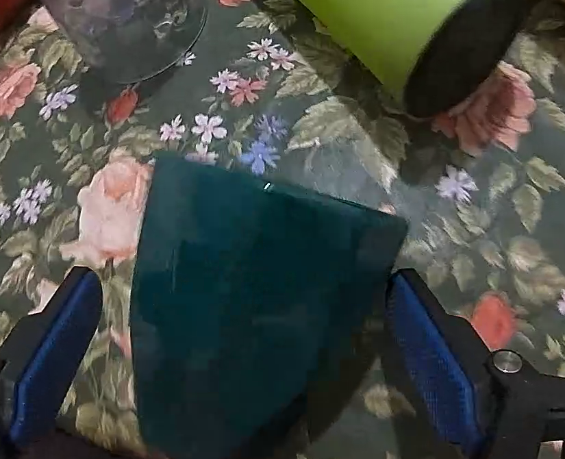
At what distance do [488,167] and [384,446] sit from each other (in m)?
0.110

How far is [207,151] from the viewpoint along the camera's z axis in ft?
0.584

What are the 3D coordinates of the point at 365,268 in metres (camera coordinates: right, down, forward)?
(0.022, 0.010, 0.111)

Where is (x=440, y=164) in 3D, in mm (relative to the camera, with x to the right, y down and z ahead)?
(61, -23, 155)

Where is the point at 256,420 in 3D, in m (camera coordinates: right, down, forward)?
(-0.007, 0.059, 0.122)

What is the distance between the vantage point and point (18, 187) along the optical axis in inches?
7.89

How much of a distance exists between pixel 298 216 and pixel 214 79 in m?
0.116

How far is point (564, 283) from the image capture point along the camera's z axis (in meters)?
0.133

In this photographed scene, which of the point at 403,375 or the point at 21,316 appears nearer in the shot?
the point at 403,375

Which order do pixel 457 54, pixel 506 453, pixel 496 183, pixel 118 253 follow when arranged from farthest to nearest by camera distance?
pixel 118 253 > pixel 496 183 > pixel 457 54 > pixel 506 453

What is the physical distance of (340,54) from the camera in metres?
0.175

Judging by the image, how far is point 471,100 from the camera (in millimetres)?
157

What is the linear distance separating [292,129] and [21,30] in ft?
0.755

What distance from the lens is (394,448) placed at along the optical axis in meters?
0.135

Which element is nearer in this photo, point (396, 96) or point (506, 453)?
point (506, 453)

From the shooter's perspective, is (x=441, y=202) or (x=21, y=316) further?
(x=21, y=316)

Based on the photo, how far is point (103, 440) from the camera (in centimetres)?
16.0

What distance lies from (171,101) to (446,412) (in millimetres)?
173

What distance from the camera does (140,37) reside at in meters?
0.174

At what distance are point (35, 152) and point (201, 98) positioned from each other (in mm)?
102

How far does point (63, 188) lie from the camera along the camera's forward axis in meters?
0.192

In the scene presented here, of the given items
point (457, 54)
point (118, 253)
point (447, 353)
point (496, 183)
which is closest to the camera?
point (447, 353)

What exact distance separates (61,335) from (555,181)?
172mm
